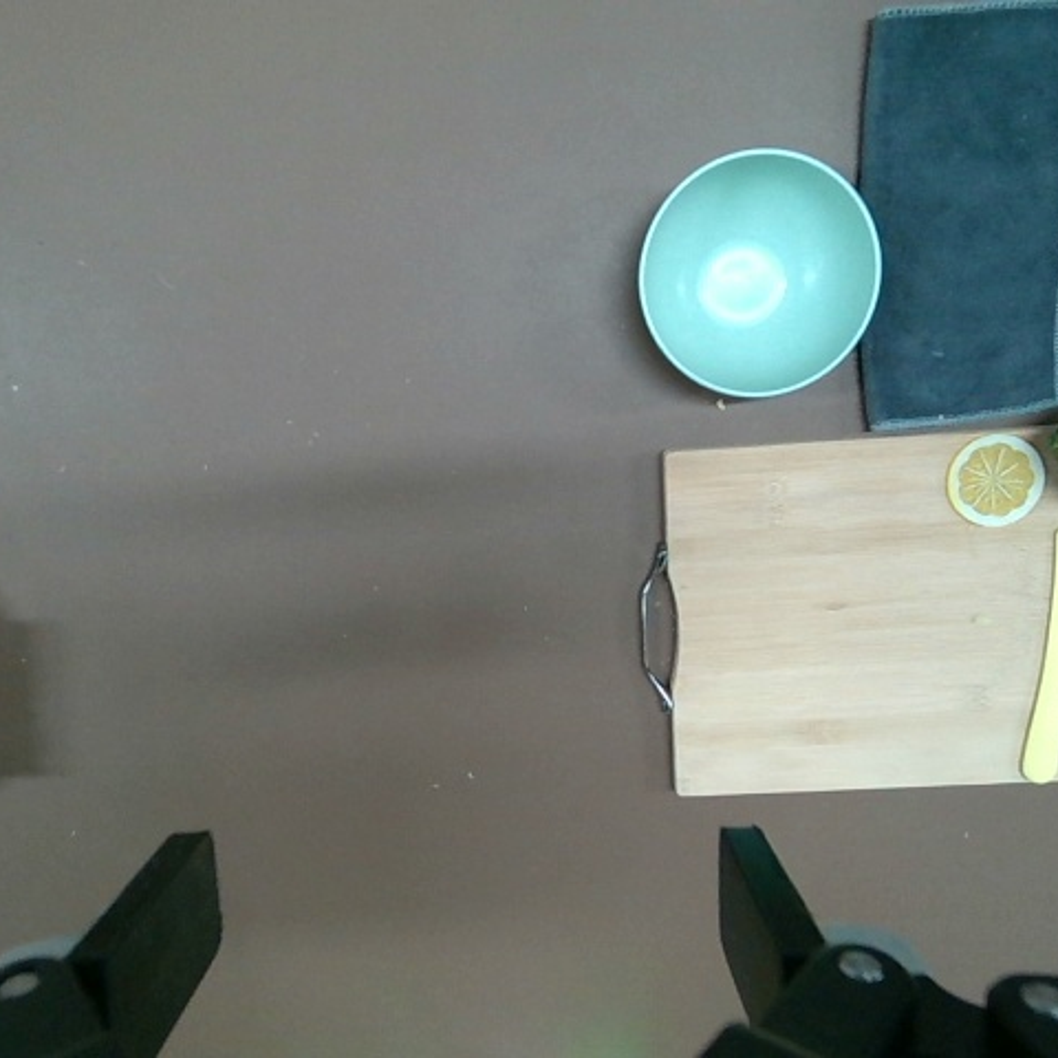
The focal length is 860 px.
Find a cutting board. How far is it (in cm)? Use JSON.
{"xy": [862, 633], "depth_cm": 55.6}
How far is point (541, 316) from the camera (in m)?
0.53
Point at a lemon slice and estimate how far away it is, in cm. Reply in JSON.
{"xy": [995, 472], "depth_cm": 52.8}
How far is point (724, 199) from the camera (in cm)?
49.1
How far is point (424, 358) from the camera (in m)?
0.54
